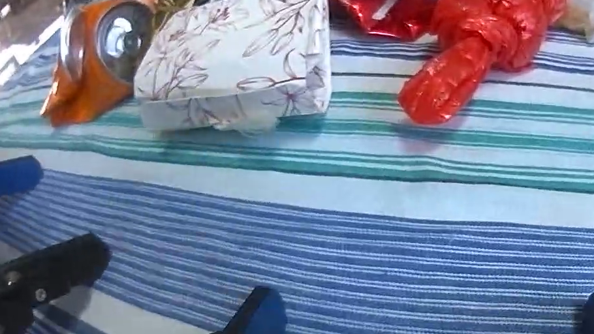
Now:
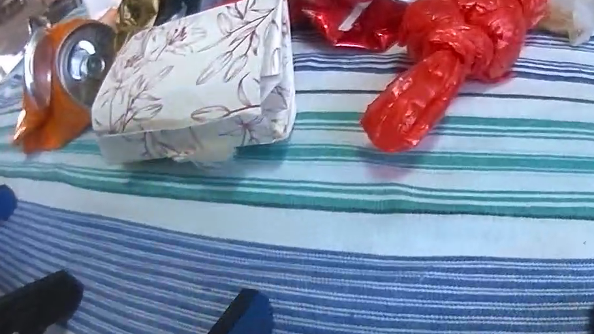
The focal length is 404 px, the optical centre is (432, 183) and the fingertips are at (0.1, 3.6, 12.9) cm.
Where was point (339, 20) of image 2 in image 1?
[373, 10]
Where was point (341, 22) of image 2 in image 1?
[374, 11]
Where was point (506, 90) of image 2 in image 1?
[527, 79]
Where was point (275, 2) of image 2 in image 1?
out of view
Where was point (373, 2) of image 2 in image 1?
out of view
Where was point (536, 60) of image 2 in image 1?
[554, 54]
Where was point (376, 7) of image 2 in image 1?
out of view
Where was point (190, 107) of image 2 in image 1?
[236, 77]
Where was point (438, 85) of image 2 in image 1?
[468, 67]
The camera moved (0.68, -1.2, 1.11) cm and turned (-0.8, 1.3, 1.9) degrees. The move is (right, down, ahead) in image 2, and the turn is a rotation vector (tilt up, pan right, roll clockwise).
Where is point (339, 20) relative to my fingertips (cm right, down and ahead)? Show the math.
Match in image 1: (373, 10)
Lens distortion: too large to triangulate
Depth ≈ 17.4 cm
Right of the camera ≈ -4.3 cm
Down from the camera ≈ -7.6 cm
From the fingertips = (right, down, depth) - fingertips = (-4.3, -7.6, 17.4) - (0.1, 3.6, 12.9) = (-4.4, -11.2, 4.5) cm
Would the fingertips close on that exact spot? no
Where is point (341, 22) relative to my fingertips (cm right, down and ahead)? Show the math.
Match in image 1: (374, 11)
Lens distortion: too large to triangulate
Depth ≈ 17.4 cm
Right of the camera ≈ -4.3 cm
Down from the camera ≈ -7.5 cm
From the fingertips = (right, down, depth) - fingertips = (-4.3, -7.5, 17.4) - (0.1, 3.6, 12.9) = (-4.4, -11.1, 4.5) cm
Would the fingertips close on that exact spot? no
